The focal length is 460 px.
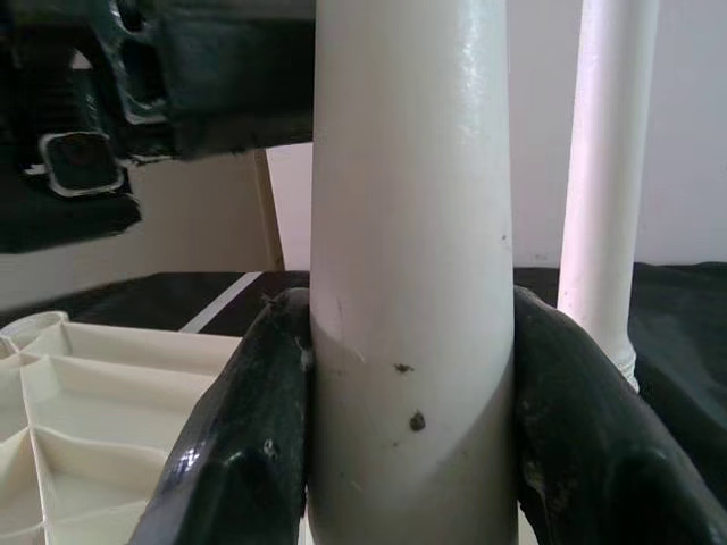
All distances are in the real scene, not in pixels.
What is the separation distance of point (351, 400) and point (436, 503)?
19mm

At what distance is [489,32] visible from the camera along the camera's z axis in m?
0.070

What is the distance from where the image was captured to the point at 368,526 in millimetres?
65

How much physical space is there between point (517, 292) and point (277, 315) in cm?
4.2

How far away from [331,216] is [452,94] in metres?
0.026

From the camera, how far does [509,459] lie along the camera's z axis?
0.226 ft

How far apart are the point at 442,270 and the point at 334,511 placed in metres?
0.040

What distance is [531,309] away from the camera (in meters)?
0.075

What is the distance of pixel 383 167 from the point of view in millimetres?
67

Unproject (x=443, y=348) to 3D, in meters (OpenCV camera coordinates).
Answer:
(0.011, 0.012, 0.064)

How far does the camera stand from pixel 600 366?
0.204 ft

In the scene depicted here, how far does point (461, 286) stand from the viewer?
65 millimetres

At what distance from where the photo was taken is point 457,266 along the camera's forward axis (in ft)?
0.215

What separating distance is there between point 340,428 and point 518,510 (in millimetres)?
33

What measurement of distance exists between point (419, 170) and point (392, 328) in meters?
0.023

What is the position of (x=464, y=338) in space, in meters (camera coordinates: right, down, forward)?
(0.014, 0.011, 0.065)

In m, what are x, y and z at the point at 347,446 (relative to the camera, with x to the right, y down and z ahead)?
(-0.002, 0.027, 0.067)

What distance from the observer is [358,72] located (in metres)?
0.069
